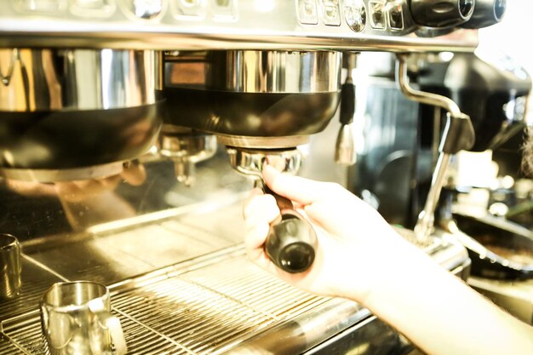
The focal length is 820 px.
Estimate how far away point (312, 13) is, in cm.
70.2
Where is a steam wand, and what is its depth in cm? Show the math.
Location: (447, 146)
Opposite edges: (404, 54), (428, 236)
Apparent span = √((428 - 404)² + (236 - 54)²) = 184 px
Physical span ≈ 21.0 cm
Depth = focal length · physical span / apparent span = 820 · 21.0 / 184 = 93.6 cm
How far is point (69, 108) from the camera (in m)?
0.62
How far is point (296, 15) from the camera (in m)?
0.69
